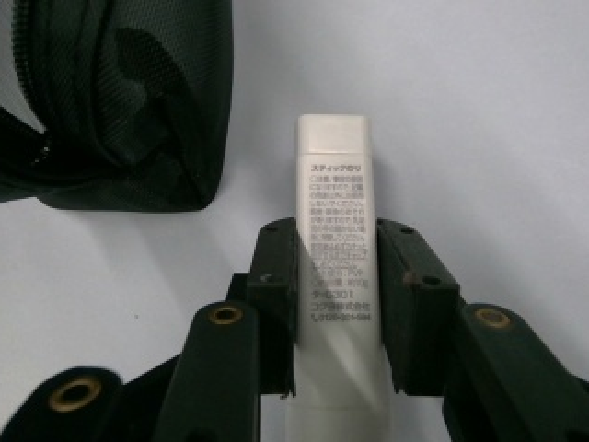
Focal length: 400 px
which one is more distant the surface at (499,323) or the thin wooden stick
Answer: No thin wooden stick in this image.
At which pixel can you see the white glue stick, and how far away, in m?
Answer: (334,229), 0.085 meters
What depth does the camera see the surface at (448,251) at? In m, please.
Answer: 0.116 meters.
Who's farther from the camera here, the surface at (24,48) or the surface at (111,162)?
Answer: The surface at (111,162).
